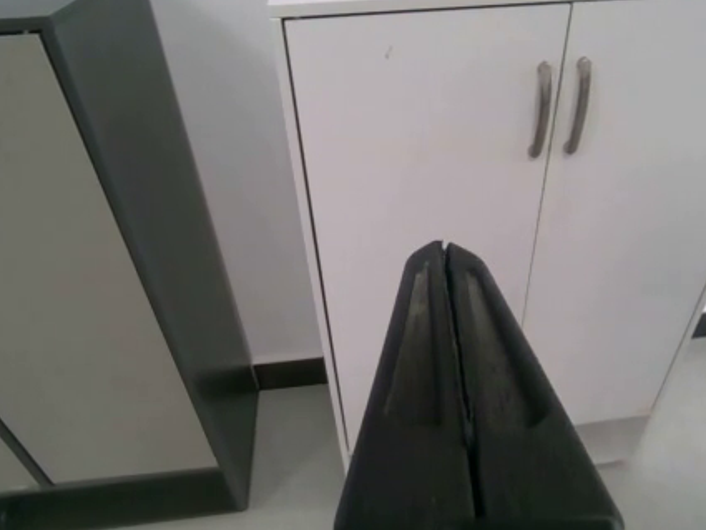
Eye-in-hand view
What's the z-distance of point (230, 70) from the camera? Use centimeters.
around 69.5 centimeters
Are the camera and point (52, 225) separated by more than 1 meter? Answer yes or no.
no
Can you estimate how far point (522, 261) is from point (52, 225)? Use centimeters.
around 46.2 centimeters
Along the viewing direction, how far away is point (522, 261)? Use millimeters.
around 573 millimeters
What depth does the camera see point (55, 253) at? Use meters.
around 0.535 meters
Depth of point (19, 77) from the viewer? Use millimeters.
around 439 millimeters
